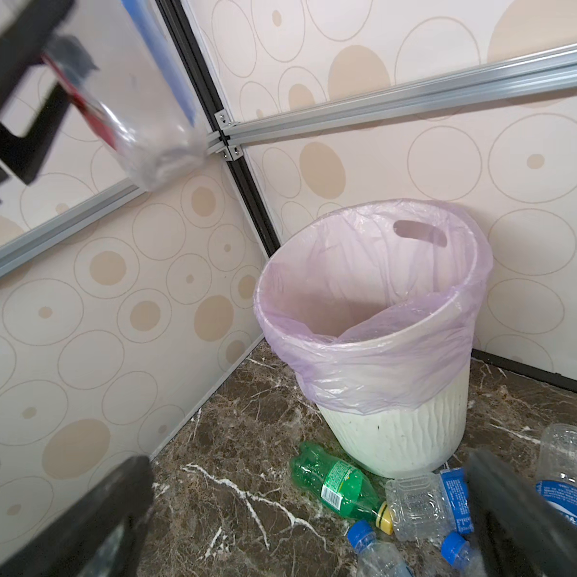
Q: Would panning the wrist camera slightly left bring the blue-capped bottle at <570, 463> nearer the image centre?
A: no
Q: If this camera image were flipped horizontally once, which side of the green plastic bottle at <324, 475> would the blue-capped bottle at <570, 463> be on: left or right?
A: left
